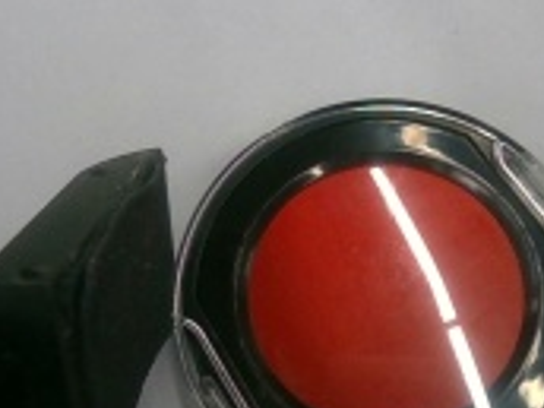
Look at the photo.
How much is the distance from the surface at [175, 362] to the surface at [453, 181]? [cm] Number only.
4.5
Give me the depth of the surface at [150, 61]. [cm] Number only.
12.6
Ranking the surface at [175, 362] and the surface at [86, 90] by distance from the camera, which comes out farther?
surface at [86, 90]
